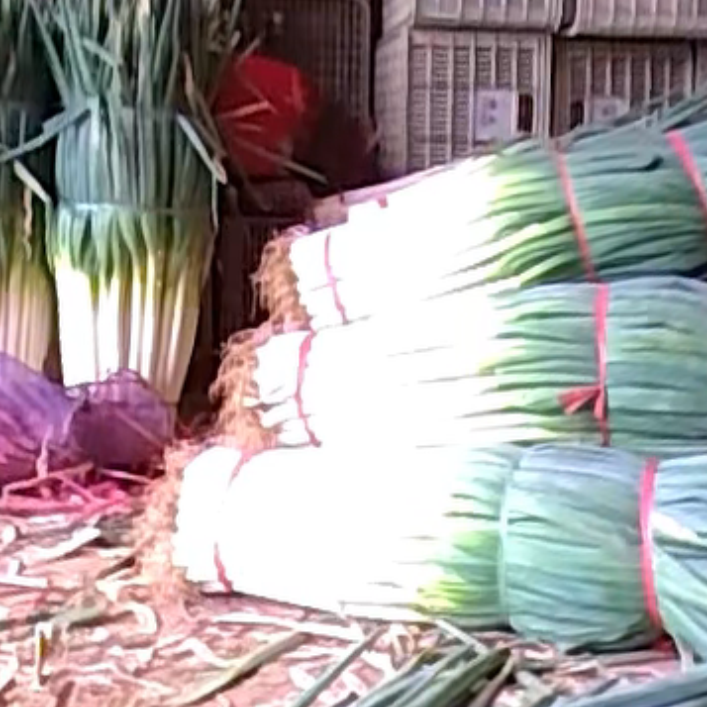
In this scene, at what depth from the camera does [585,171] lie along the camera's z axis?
66.03 inches

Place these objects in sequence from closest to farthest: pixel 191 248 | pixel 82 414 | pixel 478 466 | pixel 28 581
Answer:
pixel 478 466
pixel 28 581
pixel 82 414
pixel 191 248

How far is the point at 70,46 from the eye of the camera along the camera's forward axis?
2.572 meters

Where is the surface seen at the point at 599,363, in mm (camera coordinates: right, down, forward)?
(282, 11, 1371)

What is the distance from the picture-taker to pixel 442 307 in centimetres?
173.5

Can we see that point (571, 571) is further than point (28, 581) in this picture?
No

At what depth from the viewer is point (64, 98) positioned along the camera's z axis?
2.610 m

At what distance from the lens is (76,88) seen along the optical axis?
2632 mm

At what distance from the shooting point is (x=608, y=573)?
4.234ft

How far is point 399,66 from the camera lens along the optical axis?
2.844m

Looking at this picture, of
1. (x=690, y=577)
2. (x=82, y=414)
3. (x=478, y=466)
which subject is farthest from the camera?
(x=82, y=414)

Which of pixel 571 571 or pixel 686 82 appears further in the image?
pixel 686 82

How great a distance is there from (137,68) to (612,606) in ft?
5.423

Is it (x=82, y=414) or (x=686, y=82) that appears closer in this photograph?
(x=82, y=414)

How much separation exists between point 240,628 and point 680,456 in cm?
55.4

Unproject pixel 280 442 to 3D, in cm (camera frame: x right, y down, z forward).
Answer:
(-9.5, 11.6, 158.5)

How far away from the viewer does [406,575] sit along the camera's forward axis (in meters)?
1.392

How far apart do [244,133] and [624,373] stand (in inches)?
58.31

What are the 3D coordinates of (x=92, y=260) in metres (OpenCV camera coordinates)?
(-0.526, -0.188, 2.464)

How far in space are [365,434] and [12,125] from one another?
126.7 cm

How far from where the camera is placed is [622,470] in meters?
1.323

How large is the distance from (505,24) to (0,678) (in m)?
1.760

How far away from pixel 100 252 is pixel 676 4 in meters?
1.288
